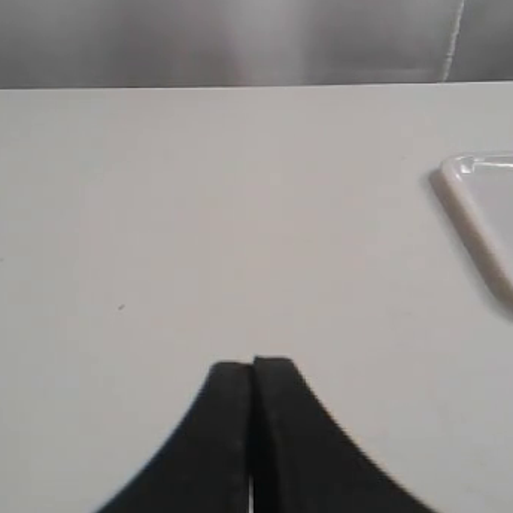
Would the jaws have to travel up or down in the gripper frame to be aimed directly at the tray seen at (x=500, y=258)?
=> down
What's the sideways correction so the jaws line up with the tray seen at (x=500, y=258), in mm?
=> 151 millimetres to the right
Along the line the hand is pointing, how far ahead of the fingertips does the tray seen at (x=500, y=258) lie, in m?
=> about 0.306 metres
